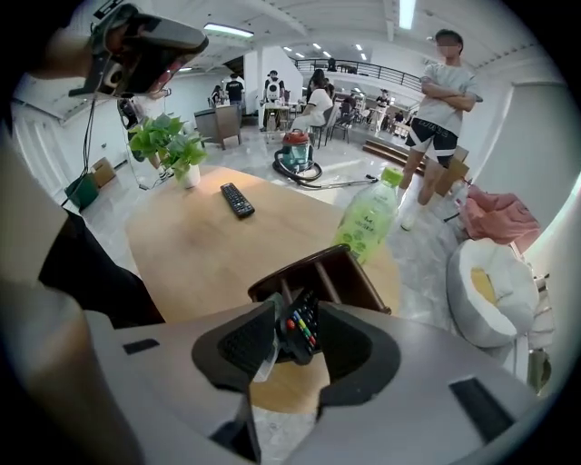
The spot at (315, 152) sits 212.9 centimeters from the camera.
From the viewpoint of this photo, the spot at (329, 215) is 38.9 centimeters away.
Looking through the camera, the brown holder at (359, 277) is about 15.9 centimeters away.
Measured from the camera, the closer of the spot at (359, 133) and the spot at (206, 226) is the spot at (206, 226).
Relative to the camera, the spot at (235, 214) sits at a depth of 37.4 centimeters.
